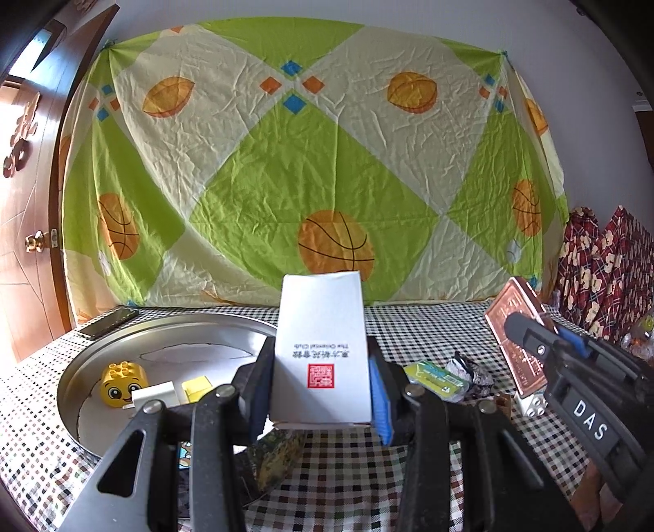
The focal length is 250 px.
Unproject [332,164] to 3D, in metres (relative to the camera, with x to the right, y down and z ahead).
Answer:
(0.024, -0.226, 0.453)

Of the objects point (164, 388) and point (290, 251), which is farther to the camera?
point (290, 251)

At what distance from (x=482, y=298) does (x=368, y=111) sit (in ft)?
1.722

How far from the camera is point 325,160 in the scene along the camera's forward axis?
45.0cm

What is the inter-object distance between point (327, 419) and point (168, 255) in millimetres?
531

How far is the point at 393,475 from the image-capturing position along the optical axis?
0.493 feet

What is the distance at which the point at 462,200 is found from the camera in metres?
0.486

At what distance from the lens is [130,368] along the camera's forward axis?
0.686 feet

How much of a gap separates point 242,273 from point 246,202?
149mm

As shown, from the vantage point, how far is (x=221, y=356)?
32.2 cm

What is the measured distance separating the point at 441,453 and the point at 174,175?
57.6cm

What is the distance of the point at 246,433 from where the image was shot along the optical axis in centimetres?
6.5

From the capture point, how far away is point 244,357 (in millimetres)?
326

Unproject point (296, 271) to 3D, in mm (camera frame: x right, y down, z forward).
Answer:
(-47, -16, 507)

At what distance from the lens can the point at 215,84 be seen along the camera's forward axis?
1.268 feet

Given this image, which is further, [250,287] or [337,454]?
[250,287]

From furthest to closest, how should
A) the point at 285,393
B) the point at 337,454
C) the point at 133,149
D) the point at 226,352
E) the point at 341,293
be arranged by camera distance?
1. the point at 133,149
2. the point at 226,352
3. the point at 337,454
4. the point at 341,293
5. the point at 285,393

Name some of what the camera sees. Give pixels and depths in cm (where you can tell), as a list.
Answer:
- yellow smiley-face brick (123, 385): 18.9 cm
- white carton (321, 348): 10.5 cm
- round metal tin (82, 368)
- basketball sheet (319, 172): 45.5 cm
